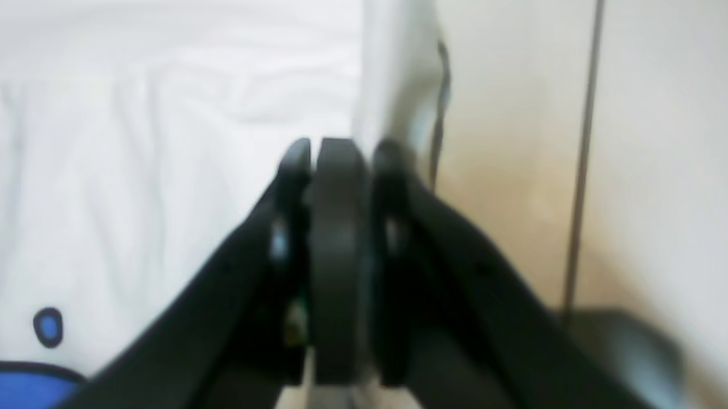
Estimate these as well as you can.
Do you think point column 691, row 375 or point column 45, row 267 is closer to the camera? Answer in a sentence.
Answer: Point column 691, row 375 and point column 45, row 267 differ in depth, and the closer of them is point column 691, row 375.
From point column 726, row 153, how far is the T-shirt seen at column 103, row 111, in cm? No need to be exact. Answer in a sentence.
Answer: Between point column 726, row 153 and the T-shirt seen at column 103, row 111, the distance is 15 centimetres.
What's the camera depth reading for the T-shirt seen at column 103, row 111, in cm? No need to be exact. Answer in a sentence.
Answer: The distance between the camera and the T-shirt seen at column 103, row 111 comes out to 16 centimetres.
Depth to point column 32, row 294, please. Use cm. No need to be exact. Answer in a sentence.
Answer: By my estimate, point column 32, row 294 is 16 centimetres from the camera.
